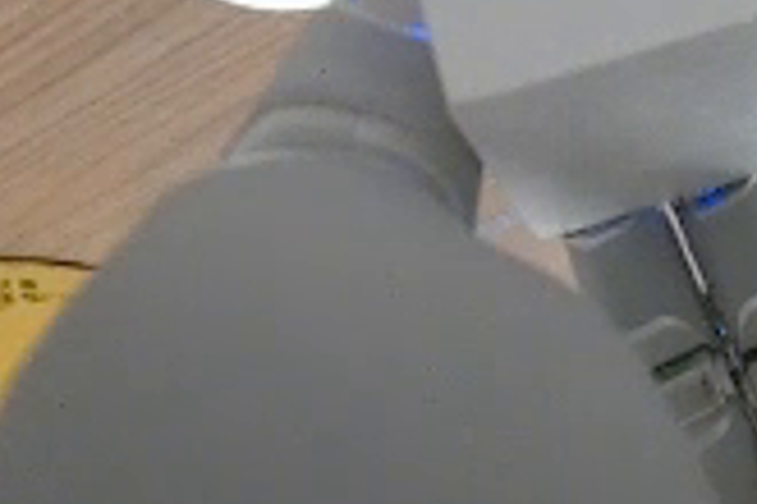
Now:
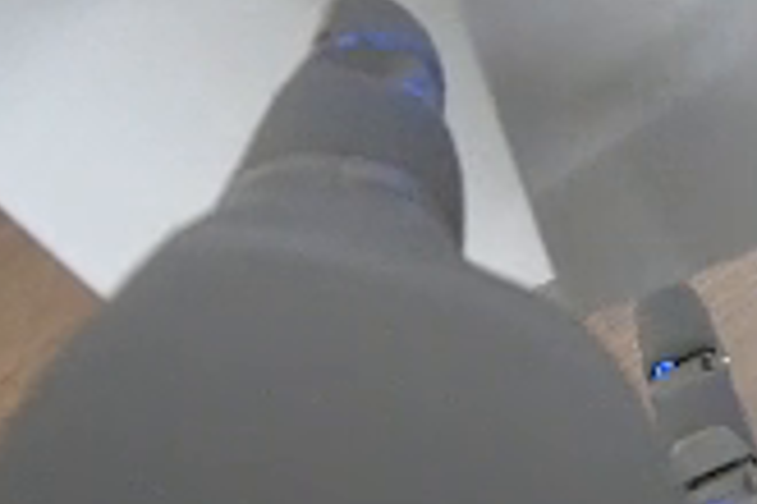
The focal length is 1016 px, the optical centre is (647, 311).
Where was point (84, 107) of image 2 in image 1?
out of view
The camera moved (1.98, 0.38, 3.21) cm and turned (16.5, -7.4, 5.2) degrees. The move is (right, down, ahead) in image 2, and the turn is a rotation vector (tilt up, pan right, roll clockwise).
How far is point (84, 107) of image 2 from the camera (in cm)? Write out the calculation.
Same point in image 1: out of view, so can't triangulate
Depth by eye ≈ 14.9 cm
